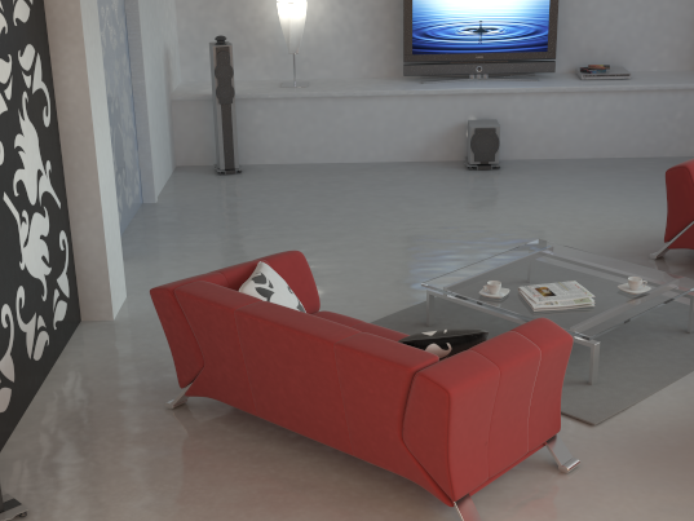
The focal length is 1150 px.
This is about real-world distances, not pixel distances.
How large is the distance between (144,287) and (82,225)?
0.85 meters

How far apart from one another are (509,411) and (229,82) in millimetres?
5730

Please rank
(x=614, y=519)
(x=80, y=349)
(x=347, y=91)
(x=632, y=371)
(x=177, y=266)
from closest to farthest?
1. (x=614, y=519)
2. (x=632, y=371)
3. (x=80, y=349)
4. (x=177, y=266)
5. (x=347, y=91)

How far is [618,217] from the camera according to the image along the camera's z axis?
8667mm

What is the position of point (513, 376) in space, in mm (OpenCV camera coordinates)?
(683, 478, 4700)

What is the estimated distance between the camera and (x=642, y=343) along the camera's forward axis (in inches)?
254

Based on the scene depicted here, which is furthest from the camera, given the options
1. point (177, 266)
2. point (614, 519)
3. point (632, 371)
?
point (177, 266)

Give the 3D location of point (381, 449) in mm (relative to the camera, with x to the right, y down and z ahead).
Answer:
(147, 796, 4803)

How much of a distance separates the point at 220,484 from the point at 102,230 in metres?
2.23

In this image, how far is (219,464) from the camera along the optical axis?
524 cm

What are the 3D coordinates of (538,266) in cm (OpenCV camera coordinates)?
(113, 4, 683)

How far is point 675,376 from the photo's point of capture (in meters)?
6.03

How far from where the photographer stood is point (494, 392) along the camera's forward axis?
4.62 meters

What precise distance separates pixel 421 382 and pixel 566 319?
1839mm

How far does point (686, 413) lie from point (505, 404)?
4.47 ft

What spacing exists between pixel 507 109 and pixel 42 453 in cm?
605

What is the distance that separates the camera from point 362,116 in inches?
404

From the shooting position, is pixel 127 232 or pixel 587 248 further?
pixel 127 232

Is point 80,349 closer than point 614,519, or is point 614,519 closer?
point 614,519

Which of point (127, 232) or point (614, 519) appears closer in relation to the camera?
point (614, 519)

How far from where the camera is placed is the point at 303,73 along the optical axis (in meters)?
10.7

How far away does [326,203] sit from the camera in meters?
9.20

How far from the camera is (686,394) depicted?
230 inches
